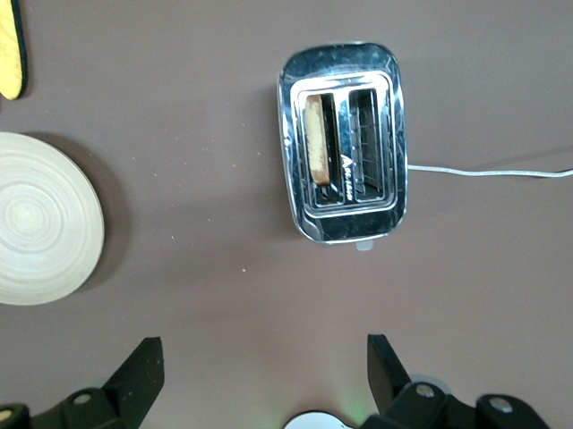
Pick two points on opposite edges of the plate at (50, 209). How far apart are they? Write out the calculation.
True span ≈ 28.4 cm
Opposite edges: (51, 147), (51, 300)
Span in pixels = 300 − 147 = 153 px
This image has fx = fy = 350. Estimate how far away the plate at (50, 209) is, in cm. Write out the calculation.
Distance from the camera = focal length × true span ÷ span in pixels = 350 × 28.4 ÷ 153 = 65.0 cm
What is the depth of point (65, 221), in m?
0.615
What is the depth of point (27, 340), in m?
0.670
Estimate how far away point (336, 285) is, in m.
0.661
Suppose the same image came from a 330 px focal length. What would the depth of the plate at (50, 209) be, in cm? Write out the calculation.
Distance from the camera = focal length × true span ÷ span in pixels = 330 × 28.4 ÷ 153 = 61.3 cm
